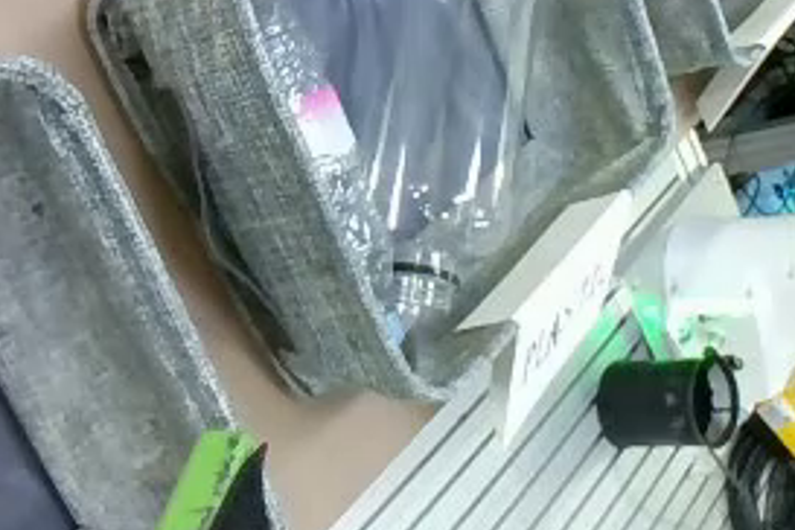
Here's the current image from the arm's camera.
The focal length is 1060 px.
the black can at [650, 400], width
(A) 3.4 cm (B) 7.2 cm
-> B
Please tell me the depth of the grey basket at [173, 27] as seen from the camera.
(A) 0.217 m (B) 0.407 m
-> B
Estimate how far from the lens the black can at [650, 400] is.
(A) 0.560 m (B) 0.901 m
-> B
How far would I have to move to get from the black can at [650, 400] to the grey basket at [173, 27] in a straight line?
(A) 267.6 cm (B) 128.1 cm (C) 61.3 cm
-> C
